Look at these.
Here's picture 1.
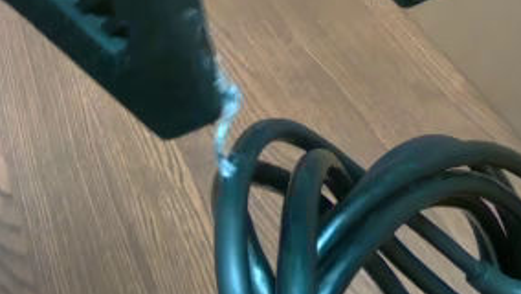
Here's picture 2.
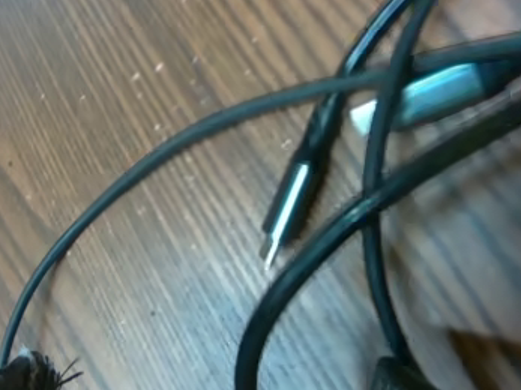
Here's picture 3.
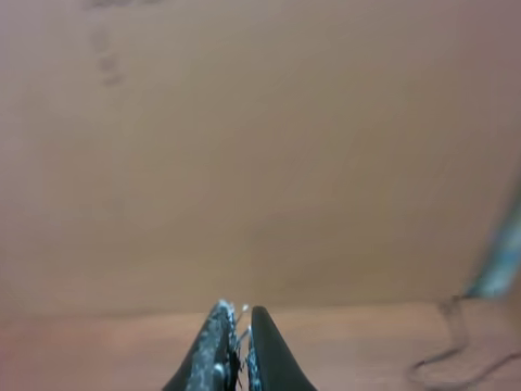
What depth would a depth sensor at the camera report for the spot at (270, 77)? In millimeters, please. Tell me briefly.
487 millimetres.
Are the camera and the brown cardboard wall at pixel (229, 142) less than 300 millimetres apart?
No
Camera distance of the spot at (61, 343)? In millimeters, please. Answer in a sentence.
Its depth is about 734 millimetres.
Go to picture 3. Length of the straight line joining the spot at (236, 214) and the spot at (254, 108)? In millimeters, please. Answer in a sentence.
They're about 203 millimetres apart.
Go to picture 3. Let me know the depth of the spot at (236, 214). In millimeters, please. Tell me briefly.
Approximately 633 millimetres.
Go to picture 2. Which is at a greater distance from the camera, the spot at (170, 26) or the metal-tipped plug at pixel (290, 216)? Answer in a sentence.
The spot at (170, 26) is the more distant one.
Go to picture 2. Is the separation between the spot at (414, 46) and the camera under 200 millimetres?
Yes
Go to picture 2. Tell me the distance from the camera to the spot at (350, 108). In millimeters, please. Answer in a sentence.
It's roughly 129 millimetres from the lens.
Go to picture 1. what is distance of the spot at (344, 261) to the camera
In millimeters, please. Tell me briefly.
Maybe 94 millimetres.
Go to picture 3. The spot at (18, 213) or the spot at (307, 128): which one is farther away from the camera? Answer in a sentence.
My answer is the spot at (18, 213).
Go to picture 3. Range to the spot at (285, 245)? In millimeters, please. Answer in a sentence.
That's 678 millimetres.
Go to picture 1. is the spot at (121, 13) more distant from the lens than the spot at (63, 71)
No
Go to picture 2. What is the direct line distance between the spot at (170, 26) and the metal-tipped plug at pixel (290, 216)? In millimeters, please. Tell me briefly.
Roughly 76 millimetres.
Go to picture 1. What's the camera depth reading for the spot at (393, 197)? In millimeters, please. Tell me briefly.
Estimated at 111 millimetres.
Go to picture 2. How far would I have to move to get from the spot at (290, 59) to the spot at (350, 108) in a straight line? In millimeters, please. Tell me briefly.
Just about 23 millimetres.
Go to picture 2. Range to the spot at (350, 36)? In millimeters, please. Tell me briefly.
129 millimetres from the camera.
